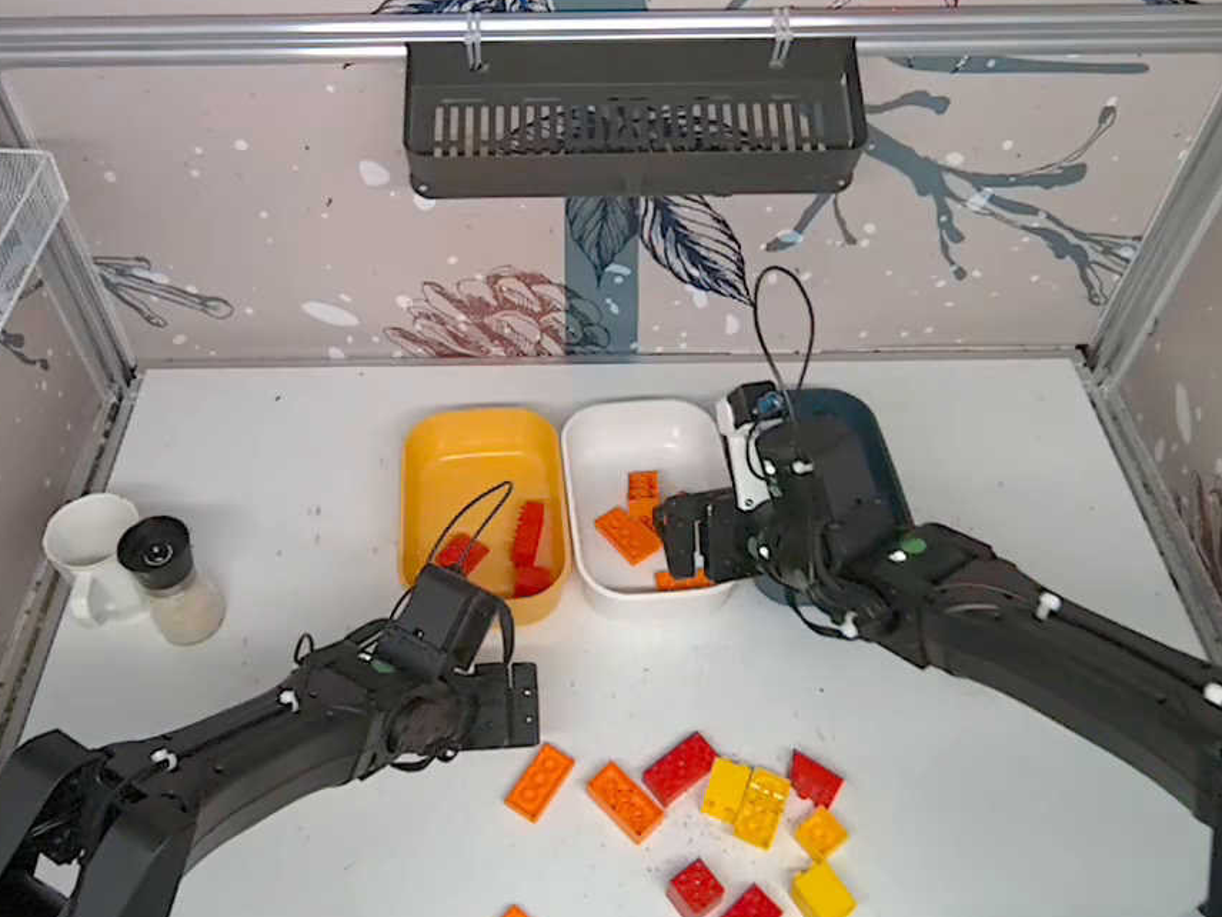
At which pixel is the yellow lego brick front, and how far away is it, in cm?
(822, 899), 82.7 cm
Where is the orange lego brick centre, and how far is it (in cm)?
(613, 789), 89.8 cm
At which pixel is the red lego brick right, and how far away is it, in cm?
(815, 783), 88.2 cm
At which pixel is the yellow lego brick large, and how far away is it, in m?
(754, 800), 0.885 m
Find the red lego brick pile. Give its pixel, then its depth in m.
(670, 776), 0.892 m
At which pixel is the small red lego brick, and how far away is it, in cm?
(694, 892), 81.1 cm
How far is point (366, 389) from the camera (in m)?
1.225
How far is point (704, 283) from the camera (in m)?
1.208
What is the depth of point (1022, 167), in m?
1.094
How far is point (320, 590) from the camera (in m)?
1.036
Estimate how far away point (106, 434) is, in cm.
123.0
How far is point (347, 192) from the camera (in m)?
1.096
